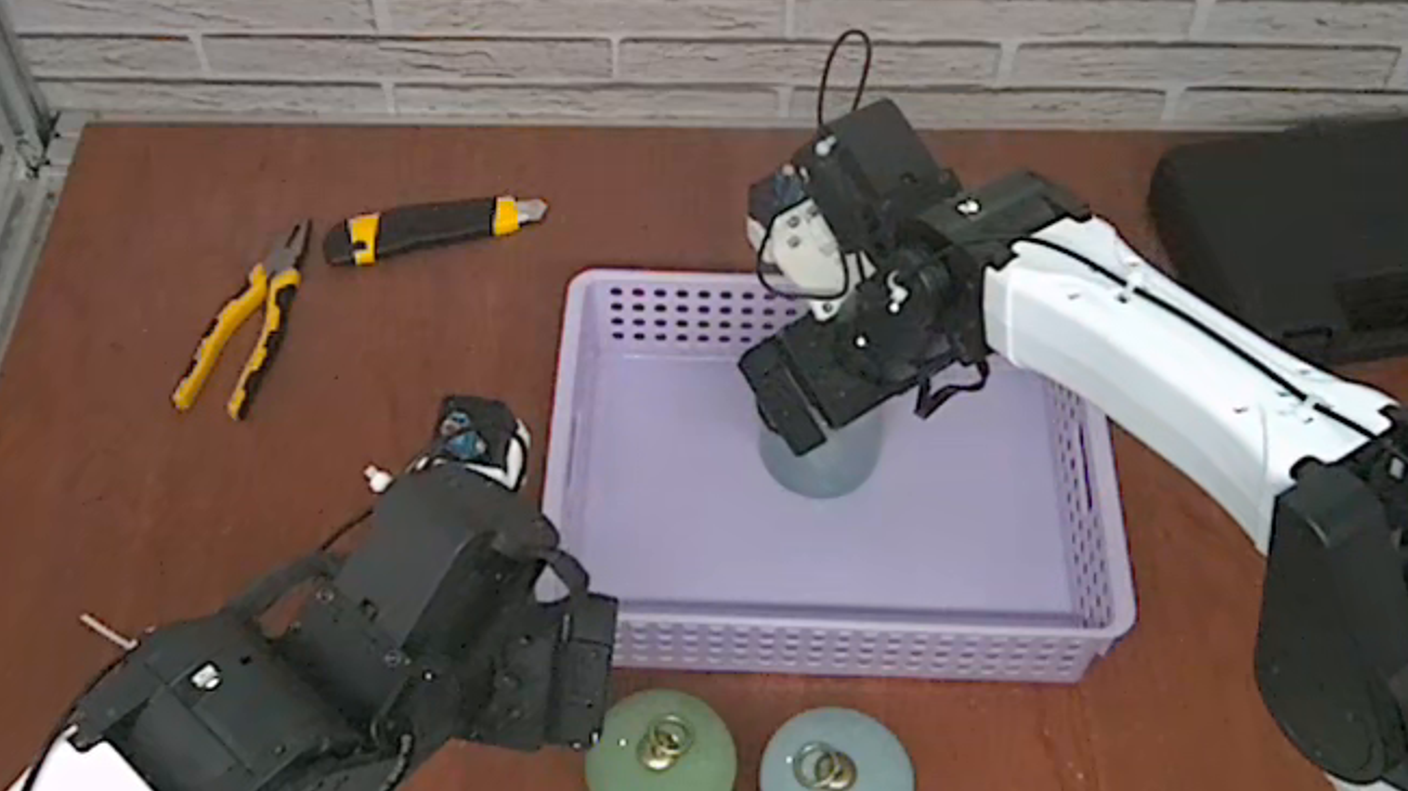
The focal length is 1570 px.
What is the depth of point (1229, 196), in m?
1.132
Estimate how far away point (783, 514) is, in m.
1.019
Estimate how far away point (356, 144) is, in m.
1.222
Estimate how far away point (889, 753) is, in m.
0.827
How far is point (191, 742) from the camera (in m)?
0.507
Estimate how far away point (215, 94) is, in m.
1.252
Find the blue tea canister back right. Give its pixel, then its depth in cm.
(835, 783), 80.9 cm
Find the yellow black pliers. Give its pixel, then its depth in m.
(267, 291), 1.106 m
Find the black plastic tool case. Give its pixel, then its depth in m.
(1389, 237), 1.100 m
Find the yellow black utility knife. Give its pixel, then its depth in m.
(349, 241), 1.139 m
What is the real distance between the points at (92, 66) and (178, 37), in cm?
7.6
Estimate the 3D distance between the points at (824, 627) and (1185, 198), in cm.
44.5
